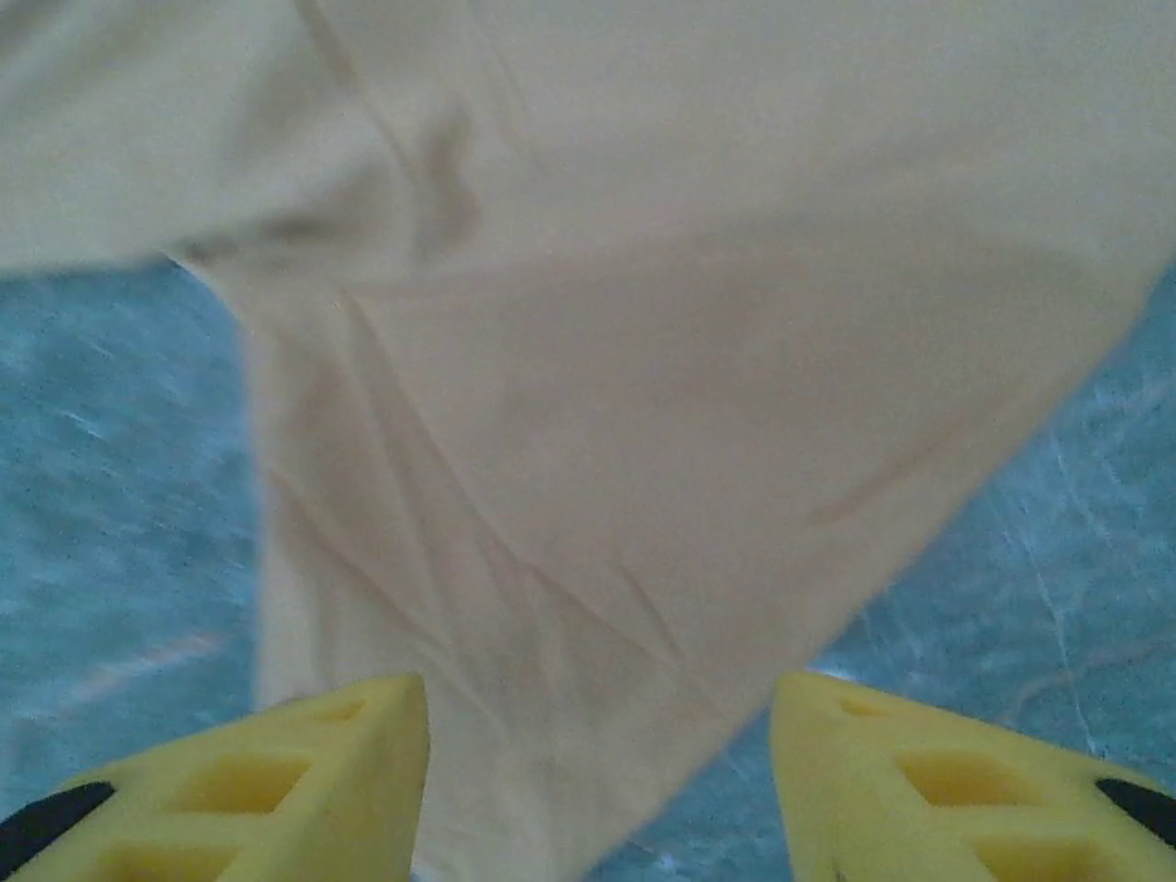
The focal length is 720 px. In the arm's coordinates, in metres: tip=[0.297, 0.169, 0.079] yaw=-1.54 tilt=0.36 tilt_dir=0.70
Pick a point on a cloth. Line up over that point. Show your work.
Cloth: at (651, 311)
Where the gripper would land: (663, 555)
Offset right in the picture: about -0.003 m
Offset up in the picture: about 0.050 m
Picture right, in the arm's axes = (cos(yaw), sin(yaw)) = (cos(-1.54), sin(-1.54)) = (0.031, -1.000)
Picture up, in the arm's axes = (-sin(yaw), cos(yaw)) = (1.000, 0.031)
Move = offset right * picture right + offset up * picture up = -0.003 * (0.031, -1.000) + 0.050 * (1.000, 0.031) = (0.050, 0.005) m
Target = tip + move = (0.297, 0.169) + (0.050, 0.005) = (0.347, 0.174) m
Distance to move = sqrt(0.050^2 + 0.005^2) = 0.050 m
Already lined up (within 0.02 m)? 0.050 >= 0.02, so no
